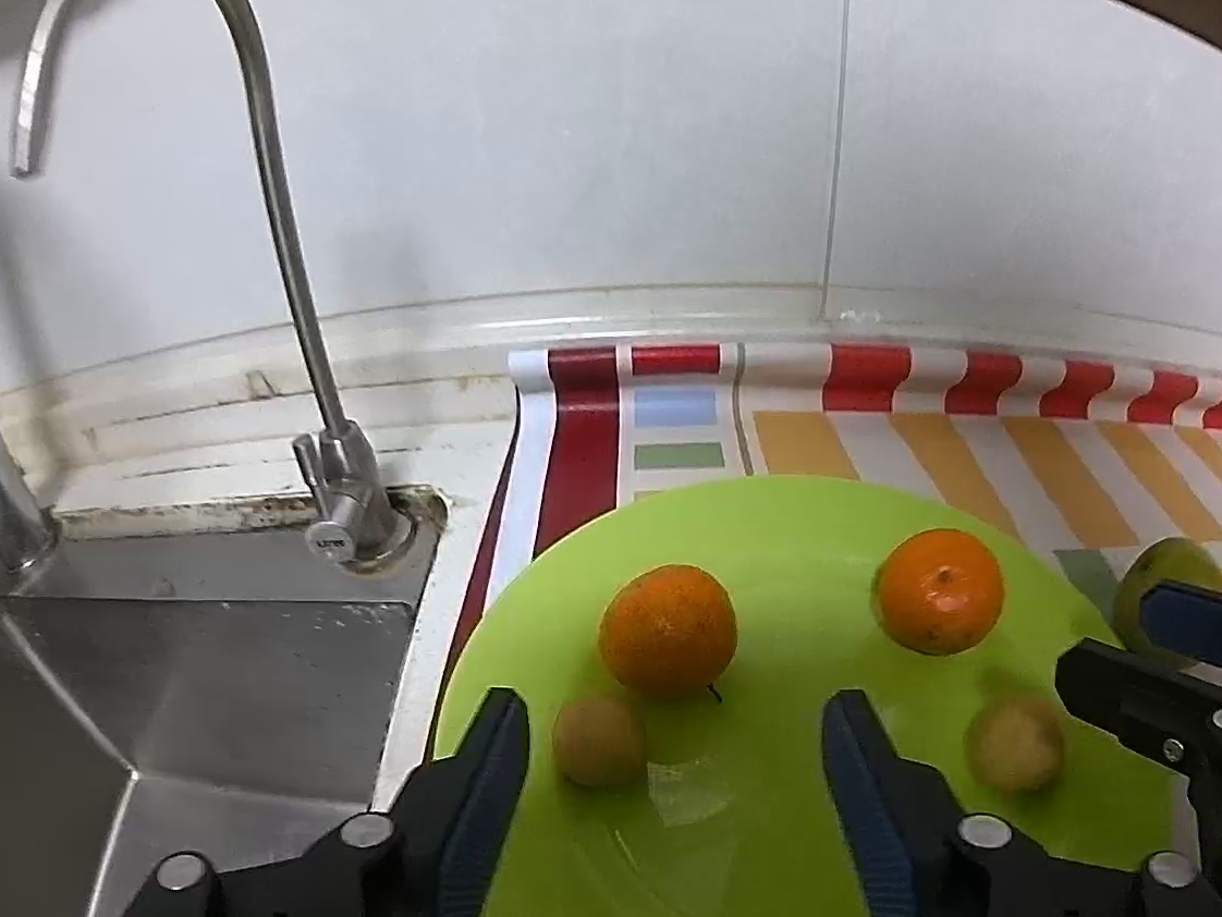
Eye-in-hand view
Input: In top-left-origin pixel coordinates, would checking whether the y of the curved gooseneck tap at (270, 154) exceeds the y of the small brown fruit at (599, 738) return true?
Output: No.
Input: Scanning this photo from bottom to top, which do you reach first, the curved gooseneck tap at (270, 154) or the small brown fruit at (599, 738)?
Output: The small brown fruit.
Input: Would pulling the curved gooseneck tap at (270, 154) to the left bring it closer to the centre of the photo?
Output: No.
Input: Scanning the image right to left, which of the curved gooseneck tap at (270, 154) or the small brown fruit at (599, 738) would the arm reach last?
Output: The curved gooseneck tap.
